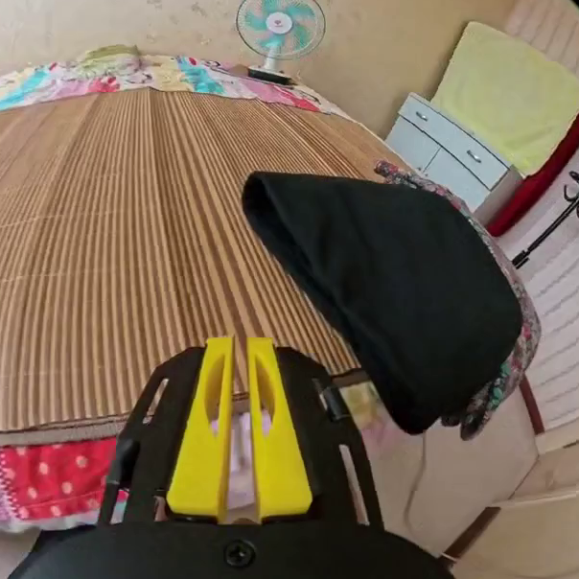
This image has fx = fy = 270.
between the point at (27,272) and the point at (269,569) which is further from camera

point at (27,272)

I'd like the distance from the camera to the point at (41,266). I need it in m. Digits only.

0.196

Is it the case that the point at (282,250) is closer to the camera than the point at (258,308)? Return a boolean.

false

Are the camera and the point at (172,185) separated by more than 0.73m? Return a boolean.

false

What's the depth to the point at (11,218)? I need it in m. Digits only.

0.216

